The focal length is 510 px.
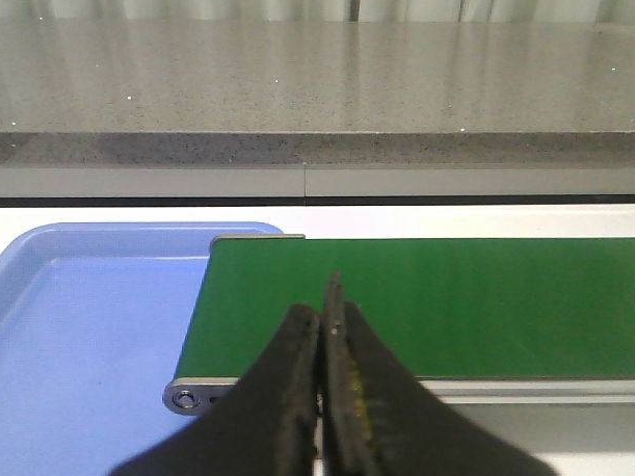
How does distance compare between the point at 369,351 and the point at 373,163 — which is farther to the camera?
the point at 373,163

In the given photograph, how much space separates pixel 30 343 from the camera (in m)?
0.421

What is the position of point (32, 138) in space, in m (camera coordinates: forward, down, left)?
(0.556, -0.108, 0.309)

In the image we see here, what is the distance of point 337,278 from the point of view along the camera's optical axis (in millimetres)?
391

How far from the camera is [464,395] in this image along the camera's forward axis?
31.4 cm

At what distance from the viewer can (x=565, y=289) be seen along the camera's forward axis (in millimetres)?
379

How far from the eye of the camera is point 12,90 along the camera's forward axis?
2.175 ft

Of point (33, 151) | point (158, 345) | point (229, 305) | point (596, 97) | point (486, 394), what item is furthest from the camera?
point (596, 97)

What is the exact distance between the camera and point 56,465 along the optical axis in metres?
0.333

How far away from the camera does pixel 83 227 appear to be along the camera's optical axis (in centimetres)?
51.1

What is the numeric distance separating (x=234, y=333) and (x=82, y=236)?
25.0 cm

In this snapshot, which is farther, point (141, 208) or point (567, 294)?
point (141, 208)

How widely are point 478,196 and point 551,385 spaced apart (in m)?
0.342

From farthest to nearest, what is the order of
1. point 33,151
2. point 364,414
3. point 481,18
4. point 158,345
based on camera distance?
point 481,18 → point 33,151 → point 158,345 → point 364,414

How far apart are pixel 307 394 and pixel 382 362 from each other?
0.047 feet

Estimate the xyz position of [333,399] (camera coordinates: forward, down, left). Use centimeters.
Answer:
(8.3, 2.6, -0.3)

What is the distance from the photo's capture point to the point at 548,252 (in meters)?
0.420

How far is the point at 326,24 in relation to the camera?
103.9cm

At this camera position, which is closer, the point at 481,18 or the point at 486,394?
the point at 486,394

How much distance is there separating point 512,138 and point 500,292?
0.260 meters

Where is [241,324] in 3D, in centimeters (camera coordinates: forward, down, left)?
(34.9, 5.9, 5.1)

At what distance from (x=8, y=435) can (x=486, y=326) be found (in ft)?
1.080

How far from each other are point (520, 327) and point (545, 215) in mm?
296
